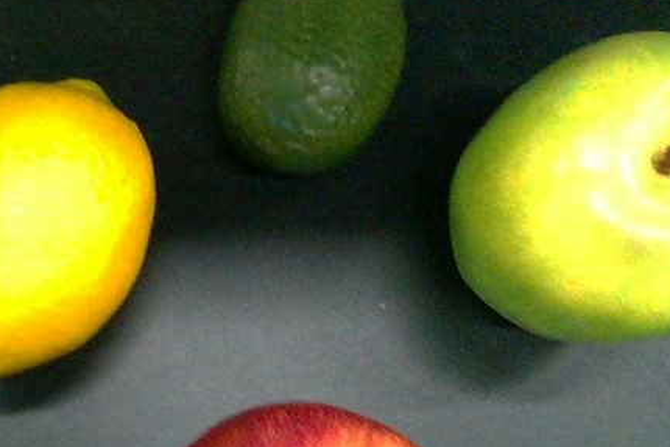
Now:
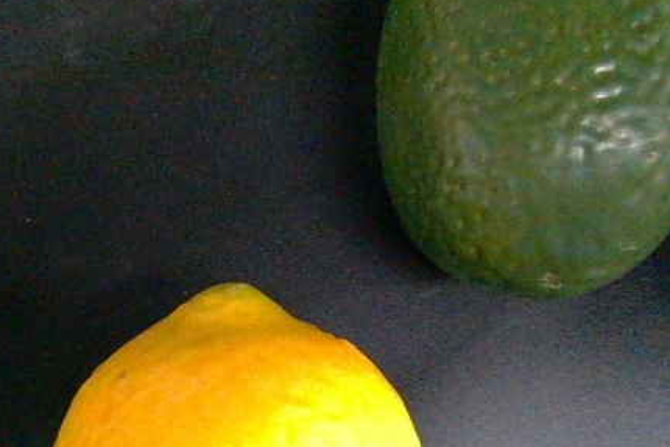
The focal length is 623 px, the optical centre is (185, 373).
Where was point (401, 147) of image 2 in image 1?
[221, 57]
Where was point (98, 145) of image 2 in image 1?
[73, 32]
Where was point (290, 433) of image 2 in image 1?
[65, 114]
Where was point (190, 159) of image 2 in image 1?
[125, 58]
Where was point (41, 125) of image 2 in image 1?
[44, 10]
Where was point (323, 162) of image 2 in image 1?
[204, 86]
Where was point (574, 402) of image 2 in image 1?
[299, 269]
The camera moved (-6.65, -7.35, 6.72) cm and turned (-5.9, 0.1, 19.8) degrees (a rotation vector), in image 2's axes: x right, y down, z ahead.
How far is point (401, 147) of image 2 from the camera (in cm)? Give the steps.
Same point in image 1: (221, 57)
Lens distortion: small
Without the rotation = (221, 57) rotated by (5.9, -0.1, -19.8) degrees = (95, -20)
Disparity in x = 95 - 401 = -306 px
Pixels from centre = 95 - 185 = -90 px
Depth = (focal length × move right - pixels from centre × move ahead) / disparity = (623 × (-6.65) - (-90) × 6.72) / (-306) = (-4142.95 - (-604.8)) / (-306) = -3538.15 / (-306) = 11.6 cm
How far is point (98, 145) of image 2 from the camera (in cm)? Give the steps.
Same point in image 1: (73, 32)
Lens distortion: small
Without the rotation = (73, 32) rotated by (5.9, -0.1, -19.8) degrees = (-62, 8)
Disparity in x = -62 - 98 = -160 px
Pixels from centre = -62 - 185 = -247 px
Depth = (focal length × move right - pixels from centre × move ahead) / disparity = (623 × (-6.65) - (-247) × 6.72) / (-160) = (-4142.95 - (-1659.84)) / (-160) = -2483.11 / (-160) = 15.5 cm
